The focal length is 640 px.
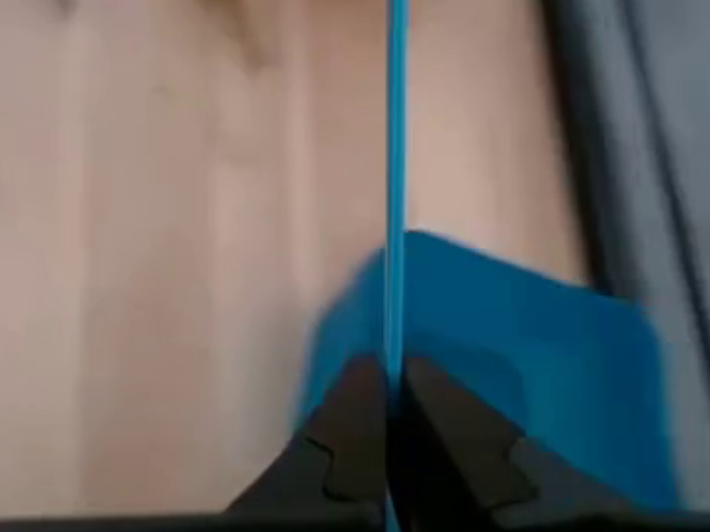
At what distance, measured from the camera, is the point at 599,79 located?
1.171 feet

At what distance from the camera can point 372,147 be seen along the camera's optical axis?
0.30 metres

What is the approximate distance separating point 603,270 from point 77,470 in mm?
262

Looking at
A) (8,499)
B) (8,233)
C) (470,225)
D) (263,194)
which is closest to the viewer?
(8,499)

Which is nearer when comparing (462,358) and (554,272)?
(462,358)

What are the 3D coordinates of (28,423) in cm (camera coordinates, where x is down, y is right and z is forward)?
(5.3, -10.9, 20.5)

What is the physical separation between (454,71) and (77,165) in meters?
0.20

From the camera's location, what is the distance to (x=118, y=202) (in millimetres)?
239

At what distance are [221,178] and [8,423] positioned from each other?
0.398 ft

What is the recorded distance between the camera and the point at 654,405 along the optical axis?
0.783 ft

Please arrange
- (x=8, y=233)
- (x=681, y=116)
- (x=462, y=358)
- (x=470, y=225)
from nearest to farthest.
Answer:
(x=8, y=233) < (x=462, y=358) < (x=470, y=225) < (x=681, y=116)

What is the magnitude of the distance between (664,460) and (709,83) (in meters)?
2.17

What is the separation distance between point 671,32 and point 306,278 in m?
2.16

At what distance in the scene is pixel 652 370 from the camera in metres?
0.24

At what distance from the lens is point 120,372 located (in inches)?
8.74

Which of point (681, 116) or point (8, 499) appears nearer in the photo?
point (8, 499)

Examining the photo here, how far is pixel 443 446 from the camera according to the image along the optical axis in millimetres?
72

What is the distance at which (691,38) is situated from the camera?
6.808 ft

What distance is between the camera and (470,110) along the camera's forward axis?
333 millimetres

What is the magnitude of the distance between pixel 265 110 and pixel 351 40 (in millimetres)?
64

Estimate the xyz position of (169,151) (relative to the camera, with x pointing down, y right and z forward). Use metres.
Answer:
(-0.046, -0.075, 0.254)

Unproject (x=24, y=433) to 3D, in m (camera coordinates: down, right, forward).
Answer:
(0.056, -0.110, 0.203)

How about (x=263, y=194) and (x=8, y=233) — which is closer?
(x=8, y=233)
